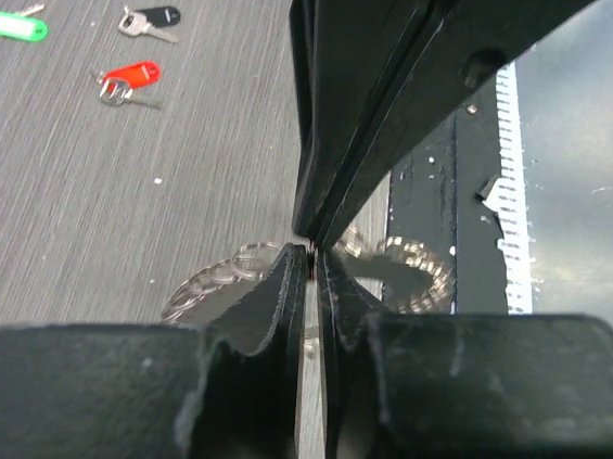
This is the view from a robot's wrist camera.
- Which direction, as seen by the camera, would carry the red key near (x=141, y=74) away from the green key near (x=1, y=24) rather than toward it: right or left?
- Right
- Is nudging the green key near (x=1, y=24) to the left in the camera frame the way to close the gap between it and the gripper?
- No
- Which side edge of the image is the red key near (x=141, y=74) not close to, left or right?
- Right
